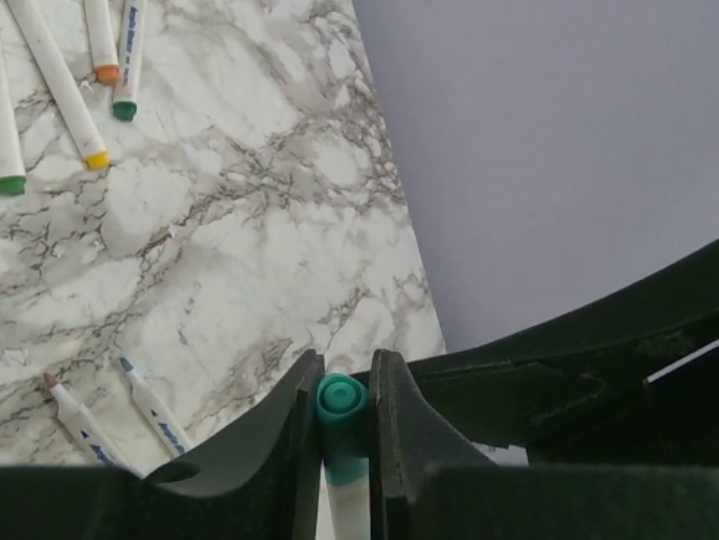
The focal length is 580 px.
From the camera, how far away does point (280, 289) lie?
1.444 feet

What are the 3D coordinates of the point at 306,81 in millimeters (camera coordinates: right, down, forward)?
(-48, -171, 534)

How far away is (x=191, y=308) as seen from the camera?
1.171ft

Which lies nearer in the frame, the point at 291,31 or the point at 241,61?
the point at 241,61

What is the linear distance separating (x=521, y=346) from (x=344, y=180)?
427 mm

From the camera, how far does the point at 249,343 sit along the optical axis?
397 mm

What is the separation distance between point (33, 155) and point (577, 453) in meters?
0.276

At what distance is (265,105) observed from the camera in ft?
1.537

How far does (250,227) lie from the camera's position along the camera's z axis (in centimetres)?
42.3

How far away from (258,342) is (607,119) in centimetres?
44.8

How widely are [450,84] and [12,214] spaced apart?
1.695ft

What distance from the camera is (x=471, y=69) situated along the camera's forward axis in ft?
2.159

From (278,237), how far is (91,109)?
6.56 inches

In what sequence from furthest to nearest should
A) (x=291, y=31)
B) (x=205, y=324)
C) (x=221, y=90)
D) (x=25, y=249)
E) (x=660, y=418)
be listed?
(x=291, y=31) > (x=221, y=90) > (x=205, y=324) > (x=25, y=249) > (x=660, y=418)

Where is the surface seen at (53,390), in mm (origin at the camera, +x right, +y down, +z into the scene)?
(-140, 55, 265)

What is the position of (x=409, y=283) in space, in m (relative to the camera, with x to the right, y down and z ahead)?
(0.057, 0.015, 0.655)

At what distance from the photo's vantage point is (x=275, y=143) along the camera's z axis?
0.471 meters

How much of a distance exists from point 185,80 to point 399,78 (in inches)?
14.08

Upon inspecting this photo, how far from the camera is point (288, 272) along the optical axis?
1.488 feet

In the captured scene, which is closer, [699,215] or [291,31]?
[291,31]

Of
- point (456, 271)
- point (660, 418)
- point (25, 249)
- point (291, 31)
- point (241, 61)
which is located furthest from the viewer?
point (456, 271)

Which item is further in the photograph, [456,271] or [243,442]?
[456,271]

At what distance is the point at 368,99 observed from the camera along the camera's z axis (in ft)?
2.131
